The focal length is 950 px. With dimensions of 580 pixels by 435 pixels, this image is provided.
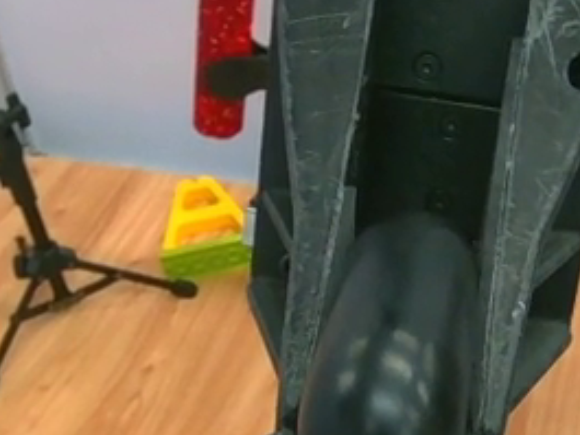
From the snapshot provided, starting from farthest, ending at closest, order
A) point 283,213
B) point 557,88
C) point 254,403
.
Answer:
point 254,403
point 283,213
point 557,88

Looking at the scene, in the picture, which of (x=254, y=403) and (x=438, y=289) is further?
(x=254, y=403)

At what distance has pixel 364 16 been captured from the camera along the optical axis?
185 mm

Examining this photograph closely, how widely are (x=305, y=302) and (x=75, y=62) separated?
3.058 feet

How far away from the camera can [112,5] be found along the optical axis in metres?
0.993

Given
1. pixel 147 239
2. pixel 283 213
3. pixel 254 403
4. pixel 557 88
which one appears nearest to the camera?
pixel 557 88

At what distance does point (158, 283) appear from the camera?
33.18 inches

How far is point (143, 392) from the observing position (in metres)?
0.763

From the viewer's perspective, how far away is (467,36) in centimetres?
20.0

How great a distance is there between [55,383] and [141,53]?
38.3cm

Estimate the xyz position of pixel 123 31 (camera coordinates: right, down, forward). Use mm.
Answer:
(-164, -183, 1008)

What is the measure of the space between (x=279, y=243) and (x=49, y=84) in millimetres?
912

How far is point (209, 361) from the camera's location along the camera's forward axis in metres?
0.782

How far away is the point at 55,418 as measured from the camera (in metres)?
0.750

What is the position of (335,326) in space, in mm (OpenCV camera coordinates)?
(7, 16, 137)

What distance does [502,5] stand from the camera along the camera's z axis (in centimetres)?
19.7

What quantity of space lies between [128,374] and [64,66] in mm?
413

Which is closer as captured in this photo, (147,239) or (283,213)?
(283,213)

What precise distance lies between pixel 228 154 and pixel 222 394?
36.5 cm

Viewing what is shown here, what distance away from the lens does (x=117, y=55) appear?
102.8 cm

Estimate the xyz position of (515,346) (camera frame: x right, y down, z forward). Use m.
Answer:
(0.038, 0.022, 0.155)

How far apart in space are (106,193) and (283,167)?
0.803 metres

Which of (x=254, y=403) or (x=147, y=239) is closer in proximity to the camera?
(x=254, y=403)
